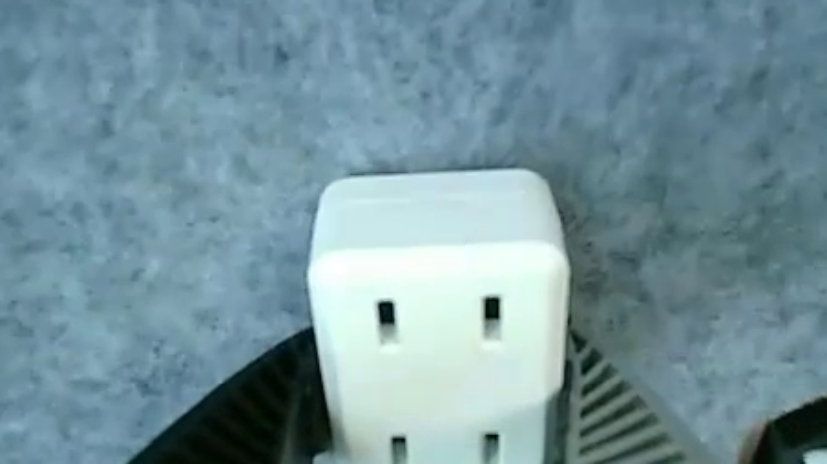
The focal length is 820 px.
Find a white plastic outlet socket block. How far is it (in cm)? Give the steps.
Position in the image: (440, 282)
Edge pixels: (320, 358), (564, 345)
Size in the image = sqrt((564 - 320)^2 + (358 - 345)^2) = 244 px
Real size: about 3.1 cm
Depth = focal length * real size / size in the image = 820 * 3.1 / 244 = 10.4 cm
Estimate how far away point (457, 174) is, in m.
0.10
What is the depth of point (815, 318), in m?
0.13
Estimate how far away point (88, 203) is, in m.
0.10
